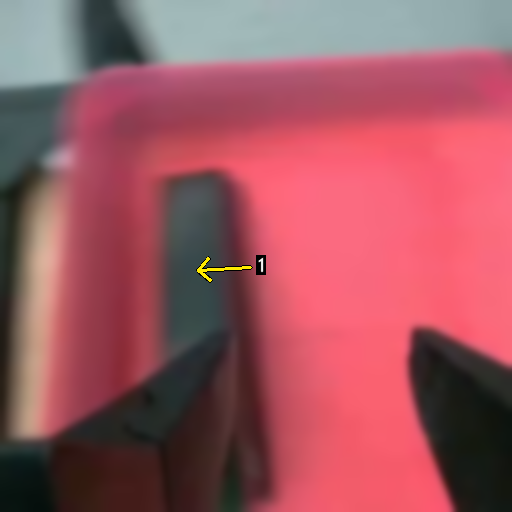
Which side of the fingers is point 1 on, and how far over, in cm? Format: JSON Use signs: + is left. {"left_cm": 4.2}
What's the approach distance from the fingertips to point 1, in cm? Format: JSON {"estimate_cm": 7.6}
